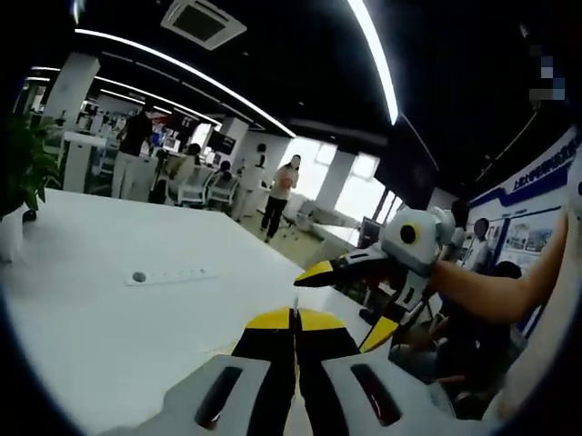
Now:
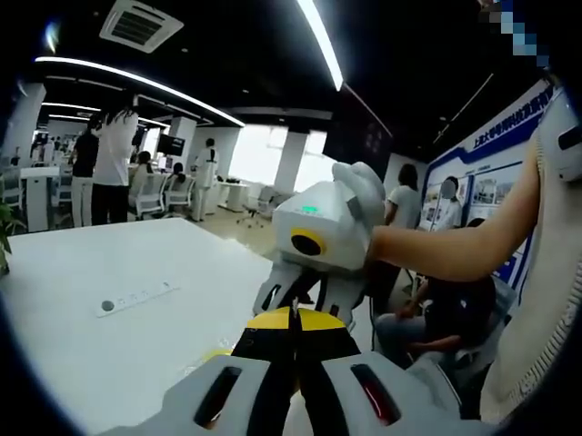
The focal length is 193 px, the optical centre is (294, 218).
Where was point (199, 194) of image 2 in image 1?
[242, 195]
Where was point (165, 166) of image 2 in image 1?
[212, 162]
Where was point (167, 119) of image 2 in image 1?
[220, 117]
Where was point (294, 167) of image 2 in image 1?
[338, 186]
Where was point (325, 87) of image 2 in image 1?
[378, 111]
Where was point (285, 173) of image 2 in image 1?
[328, 190]
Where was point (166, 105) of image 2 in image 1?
[221, 104]
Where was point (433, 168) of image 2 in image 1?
[472, 207]
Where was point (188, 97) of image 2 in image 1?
[244, 100]
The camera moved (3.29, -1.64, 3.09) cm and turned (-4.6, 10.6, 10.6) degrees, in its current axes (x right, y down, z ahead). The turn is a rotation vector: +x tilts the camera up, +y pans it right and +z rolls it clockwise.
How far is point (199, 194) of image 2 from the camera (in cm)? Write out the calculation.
Match in image 1: (242, 195)
Lens distortion: too large to triangulate
Depth by eye ~ 321.2 cm
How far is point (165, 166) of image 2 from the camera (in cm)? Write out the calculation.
Match in image 1: (212, 162)
Lens distortion: too large to triangulate
Depth by eye ~ 293.8 cm
